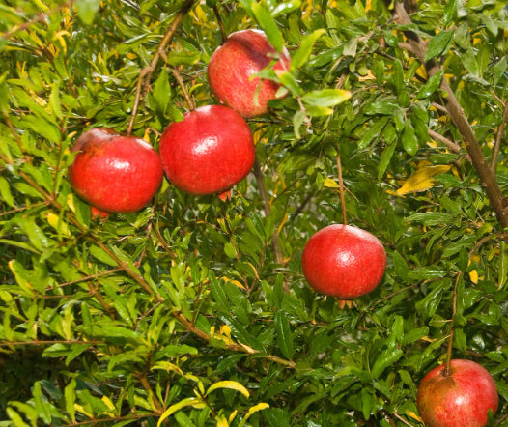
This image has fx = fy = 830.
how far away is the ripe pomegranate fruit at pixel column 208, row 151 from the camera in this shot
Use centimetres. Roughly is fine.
about 75 centimetres
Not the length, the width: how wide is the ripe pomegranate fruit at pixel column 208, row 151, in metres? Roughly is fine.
about 0.09 metres
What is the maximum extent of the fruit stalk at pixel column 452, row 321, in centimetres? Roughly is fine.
about 11 centimetres
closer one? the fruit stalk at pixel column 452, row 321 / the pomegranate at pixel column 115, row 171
the pomegranate
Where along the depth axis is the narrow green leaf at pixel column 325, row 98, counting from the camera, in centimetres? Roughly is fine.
about 67 centimetres
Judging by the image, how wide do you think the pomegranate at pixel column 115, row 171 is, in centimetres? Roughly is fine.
about 8 centimetres
